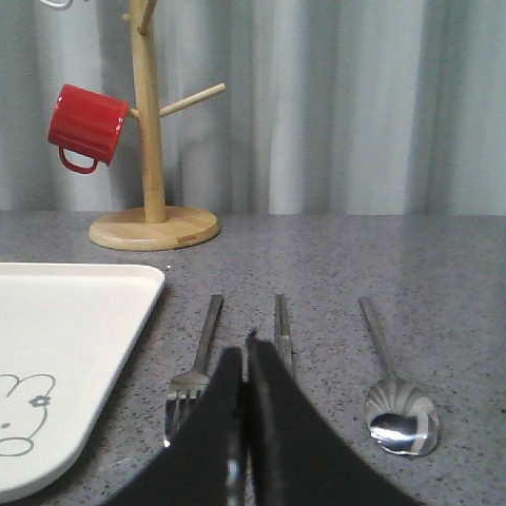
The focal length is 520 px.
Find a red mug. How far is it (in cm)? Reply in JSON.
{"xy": [86, 123], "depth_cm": 52.3}
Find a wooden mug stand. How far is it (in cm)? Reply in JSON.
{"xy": [152, 227], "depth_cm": 58.9}
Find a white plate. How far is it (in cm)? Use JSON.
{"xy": [18, 348], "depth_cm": 35.5}
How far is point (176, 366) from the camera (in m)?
0.334
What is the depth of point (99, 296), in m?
0.433
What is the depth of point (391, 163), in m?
0.655
